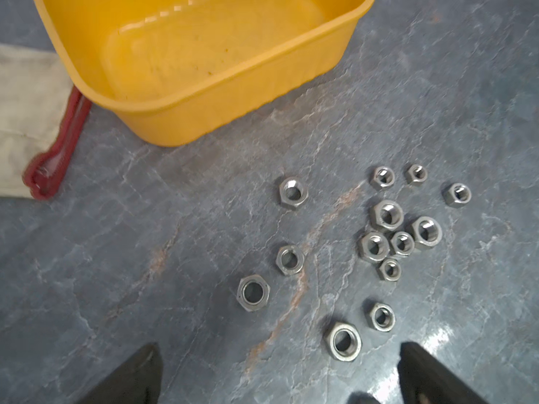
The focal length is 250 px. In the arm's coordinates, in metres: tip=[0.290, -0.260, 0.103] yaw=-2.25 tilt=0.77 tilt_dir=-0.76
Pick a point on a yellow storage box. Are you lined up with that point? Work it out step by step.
Yellow storage box: pixel (180, 64)
Where the gripper would land if it went straight down: (267, 326)
Offset right in the image ≈ -0.088 m
Offset up in the image ≈ 0.223 m
Image right, in the arm's axes = (cos(yaw), sin(yaw)) = (cos(-2.25), sin(-2.25)) = (-0.628, -0.778)
Image up, in the arm's axes = (-sin(yaw), cos(yaw)) = (0.778, -0.628)
Move = offset right × image right + offset up × image up = -0.088 × (-0.628, -0.778) + 0.223 × (0.778, -0.628) = (0.229, -0.072) m
New position = tip + move = (0.290, -0.260) + (0.229, -0.072) = (0.519, -0.332) m
Distance to move = √(0.229² + (-0.072)²) = 0.240 m
Lined up (within 0.02 m)? 0.240 ≥ 0.02, so no
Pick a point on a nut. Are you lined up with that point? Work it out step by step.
Nut: pixel (343, 341)
Where the gripper would land if it went straight down: (267, 326)
Offset right in the image ≈ 0.058 m
Offset up in the image ≈ -0.011 m
Image right, in the arm's axes = (cos(yaw), sin(yaw)) = (cos(-2.25), sin(-2.25)) = (-0.628, -0.778)
Image up, in the arm's axes = (-sin(yaw), cos(yaw)) = (0.778, -0.628)
Move = offset right × image right + offset up × image up = 0.058 × (-0.628, -0.778) + (-0.011) × (0.778, -0.628) = (-0.045, -0.038) m
New position = tip + move = (0.290, -0.260) + (-0.045, -0.038) = (0.245, -0.298) m
Distance to move = √((-0.045)² + (-0.038)²) = 0.059 m
Lined up (within 0.02 m)? 0.059 ≥ 0.02, so no
